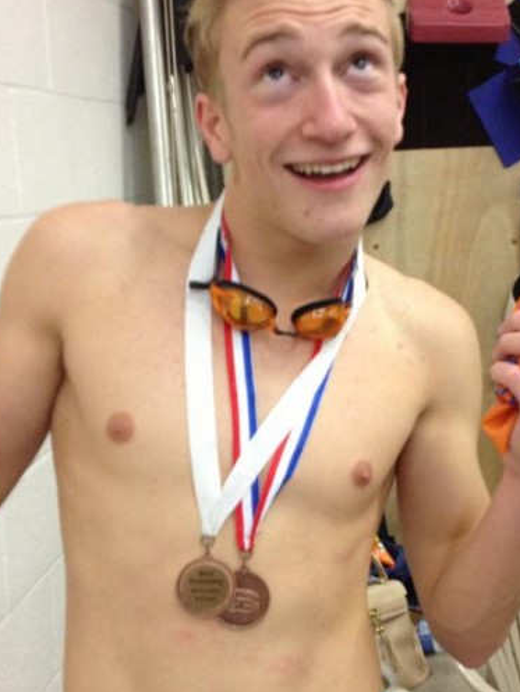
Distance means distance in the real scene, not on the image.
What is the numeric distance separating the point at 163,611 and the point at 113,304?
331mm

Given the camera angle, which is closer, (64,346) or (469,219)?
(64,346)

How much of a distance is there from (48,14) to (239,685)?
4.28 ft

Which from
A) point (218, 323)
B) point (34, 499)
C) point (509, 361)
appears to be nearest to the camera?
point (509, 361)

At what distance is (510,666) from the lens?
224cm

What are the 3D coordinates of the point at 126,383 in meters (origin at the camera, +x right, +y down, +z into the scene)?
(-0.14, 0.04, 1.05)

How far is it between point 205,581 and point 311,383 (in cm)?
24

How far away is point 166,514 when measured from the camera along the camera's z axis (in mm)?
1037

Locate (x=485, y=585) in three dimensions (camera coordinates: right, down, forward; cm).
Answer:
(25, 26, 107)

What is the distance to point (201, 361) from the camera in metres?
1.06

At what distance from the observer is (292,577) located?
1056mm

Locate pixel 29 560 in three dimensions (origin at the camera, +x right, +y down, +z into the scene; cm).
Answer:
(-40, 38, 175)

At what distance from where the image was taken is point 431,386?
1.15 m

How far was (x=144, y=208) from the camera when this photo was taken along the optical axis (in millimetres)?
1188

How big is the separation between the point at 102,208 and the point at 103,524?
35 cm

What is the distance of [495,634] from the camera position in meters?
1.12

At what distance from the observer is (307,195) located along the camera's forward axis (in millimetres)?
1009

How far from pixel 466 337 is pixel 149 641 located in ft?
1.64

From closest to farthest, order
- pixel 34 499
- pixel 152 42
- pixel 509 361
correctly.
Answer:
pixel 509 361 → pixel 34 499 → pixel 152 42

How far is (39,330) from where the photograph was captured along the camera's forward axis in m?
1.07

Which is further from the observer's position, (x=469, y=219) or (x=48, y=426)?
(x=469, y=219)

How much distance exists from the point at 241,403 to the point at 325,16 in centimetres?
40
